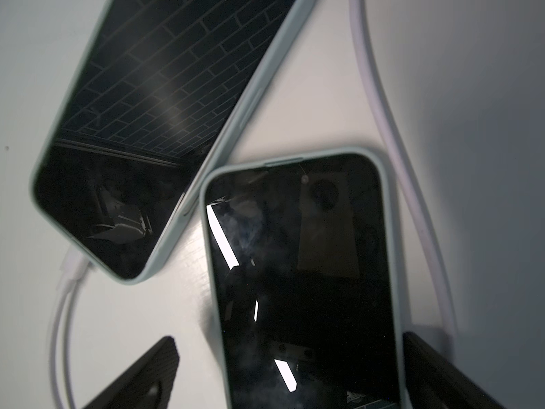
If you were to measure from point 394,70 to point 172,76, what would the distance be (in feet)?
0.29

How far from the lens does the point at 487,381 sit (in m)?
0.09

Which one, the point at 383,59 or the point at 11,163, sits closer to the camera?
the point at 383,59

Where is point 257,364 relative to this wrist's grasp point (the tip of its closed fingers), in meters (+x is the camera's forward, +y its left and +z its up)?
(0.002, 0.011, -0.010)

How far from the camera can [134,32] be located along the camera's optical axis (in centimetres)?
9.9

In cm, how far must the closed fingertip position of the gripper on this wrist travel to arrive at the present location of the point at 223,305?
2.9

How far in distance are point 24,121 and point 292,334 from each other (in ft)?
0.54

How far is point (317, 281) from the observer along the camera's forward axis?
9.0cm

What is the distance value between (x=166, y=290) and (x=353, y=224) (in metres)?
0.09

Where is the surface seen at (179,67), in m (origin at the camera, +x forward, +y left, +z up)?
(0.097, 0.038, 0.052)

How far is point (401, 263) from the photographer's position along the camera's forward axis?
0.297 feet

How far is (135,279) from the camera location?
0.349ft

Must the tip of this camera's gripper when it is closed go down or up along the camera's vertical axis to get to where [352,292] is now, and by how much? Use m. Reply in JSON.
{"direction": "up", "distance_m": 0.021}

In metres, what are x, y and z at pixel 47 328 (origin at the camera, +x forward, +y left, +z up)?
(0.127, 0.121, -0.062)

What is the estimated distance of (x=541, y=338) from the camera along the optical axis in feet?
0.27

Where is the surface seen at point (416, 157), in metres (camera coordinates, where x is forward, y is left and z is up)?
(0.089, -0.057, 0.017)

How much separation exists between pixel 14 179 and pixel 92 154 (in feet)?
0.20

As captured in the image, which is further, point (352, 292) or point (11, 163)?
point (11, 163)

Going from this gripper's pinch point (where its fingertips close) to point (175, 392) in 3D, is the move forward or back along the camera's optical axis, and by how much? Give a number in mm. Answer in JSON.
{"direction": "forward", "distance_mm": 19}

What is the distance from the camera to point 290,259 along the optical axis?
0.09 metres

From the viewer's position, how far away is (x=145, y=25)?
9.8 centimetres

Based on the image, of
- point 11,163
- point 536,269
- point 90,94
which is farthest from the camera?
point 11,163

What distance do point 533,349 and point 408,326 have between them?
1.78 inches

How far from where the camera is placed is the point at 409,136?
89 mm

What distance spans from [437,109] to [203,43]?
0.310 feet

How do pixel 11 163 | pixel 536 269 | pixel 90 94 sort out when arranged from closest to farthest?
pixel 536 269 < pixel 90 94 < pixel 11 163

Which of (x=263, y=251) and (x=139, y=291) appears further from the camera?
(x=139, y=291)
